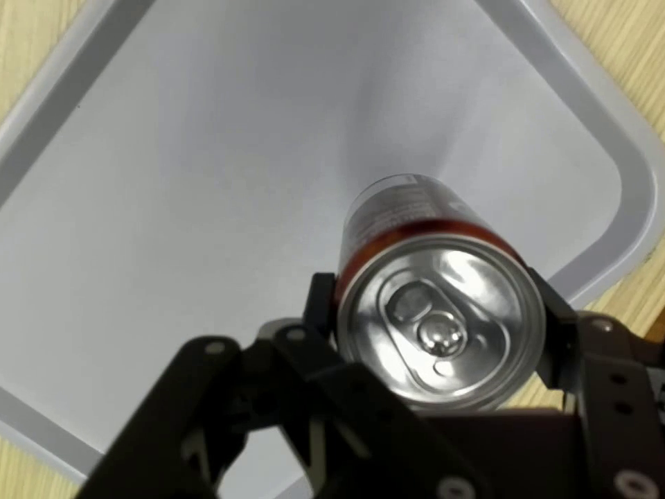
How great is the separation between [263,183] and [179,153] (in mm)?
49

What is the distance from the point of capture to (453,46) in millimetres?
258

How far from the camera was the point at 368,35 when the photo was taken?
257mm

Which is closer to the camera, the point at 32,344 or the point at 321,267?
the point at 321,267

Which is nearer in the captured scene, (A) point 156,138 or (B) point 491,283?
(B) point 491,283

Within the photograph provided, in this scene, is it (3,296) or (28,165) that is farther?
(3,296)

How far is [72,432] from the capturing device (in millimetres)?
357

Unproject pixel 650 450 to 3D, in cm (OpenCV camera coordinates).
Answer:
(4.7, 3.0, 7.5)

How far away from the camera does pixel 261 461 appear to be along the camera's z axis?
365 millimetres

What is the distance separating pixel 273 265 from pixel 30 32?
178 mm

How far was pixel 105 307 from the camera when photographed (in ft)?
1.046

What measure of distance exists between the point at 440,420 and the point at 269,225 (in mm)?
216

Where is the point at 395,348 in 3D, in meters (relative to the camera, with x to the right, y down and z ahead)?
(0.017, 0.027, 0.141)

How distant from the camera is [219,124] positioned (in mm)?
275

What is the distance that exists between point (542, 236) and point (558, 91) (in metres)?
0.082

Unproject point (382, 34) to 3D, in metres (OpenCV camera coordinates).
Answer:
(0.026, -0.109, 0.257)

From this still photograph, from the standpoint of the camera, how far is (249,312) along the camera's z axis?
0.318 meters

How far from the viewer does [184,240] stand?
0.987 feet

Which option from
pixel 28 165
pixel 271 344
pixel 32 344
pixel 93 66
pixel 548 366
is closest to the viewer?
pixel 271 344

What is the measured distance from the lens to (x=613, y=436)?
0.079 metres

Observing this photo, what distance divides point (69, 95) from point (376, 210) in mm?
195

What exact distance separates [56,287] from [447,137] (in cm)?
25.2

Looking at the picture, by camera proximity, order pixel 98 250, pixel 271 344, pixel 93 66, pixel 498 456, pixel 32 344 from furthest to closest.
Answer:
pixel 32 344
pixel 98 250
pixel 93 66
pixel 271 344
pixel 498 456
